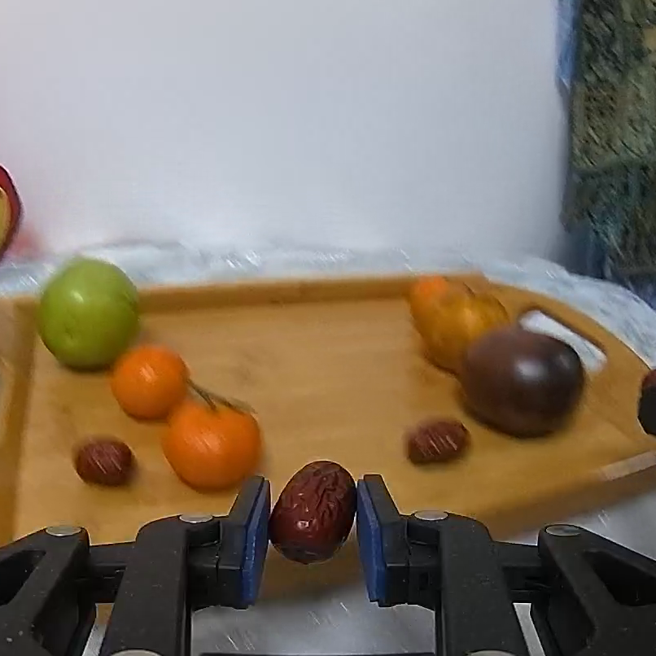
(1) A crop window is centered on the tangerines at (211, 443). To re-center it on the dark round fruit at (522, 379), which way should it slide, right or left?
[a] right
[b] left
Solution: [a]
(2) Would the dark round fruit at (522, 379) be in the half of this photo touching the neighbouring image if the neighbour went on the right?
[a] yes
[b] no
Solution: [a]
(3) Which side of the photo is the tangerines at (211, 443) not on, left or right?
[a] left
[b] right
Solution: [b]
